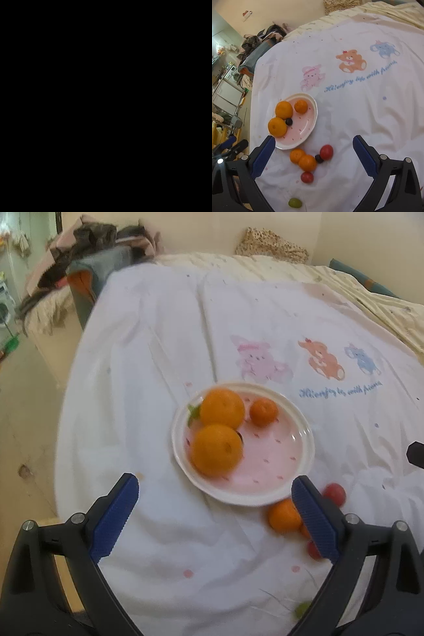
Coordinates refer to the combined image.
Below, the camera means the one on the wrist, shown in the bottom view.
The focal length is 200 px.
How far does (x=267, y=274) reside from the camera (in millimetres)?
753

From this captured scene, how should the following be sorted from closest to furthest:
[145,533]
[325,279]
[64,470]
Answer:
[145,533] → [64,470] → [325,279]

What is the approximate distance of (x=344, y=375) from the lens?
38.0 centimetres

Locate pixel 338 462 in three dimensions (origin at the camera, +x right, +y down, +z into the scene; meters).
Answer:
(0.196, 0.061, 0.265)

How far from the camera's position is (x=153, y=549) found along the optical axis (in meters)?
0.179

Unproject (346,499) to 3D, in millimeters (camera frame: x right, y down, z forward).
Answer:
(195, 111, 231)

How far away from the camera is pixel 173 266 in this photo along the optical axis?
0.610 m

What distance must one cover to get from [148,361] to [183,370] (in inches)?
2.61

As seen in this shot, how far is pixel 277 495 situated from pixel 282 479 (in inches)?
1.20

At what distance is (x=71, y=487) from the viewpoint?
221 millimetres

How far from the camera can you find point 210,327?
1.352 feet

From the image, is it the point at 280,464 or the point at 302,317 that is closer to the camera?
the point at 280,464

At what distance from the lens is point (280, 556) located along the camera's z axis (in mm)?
190

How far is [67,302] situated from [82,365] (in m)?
0.416

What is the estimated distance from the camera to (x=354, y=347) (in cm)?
45.2

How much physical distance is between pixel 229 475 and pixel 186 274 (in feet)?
2.341

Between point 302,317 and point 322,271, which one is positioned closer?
point 302,317

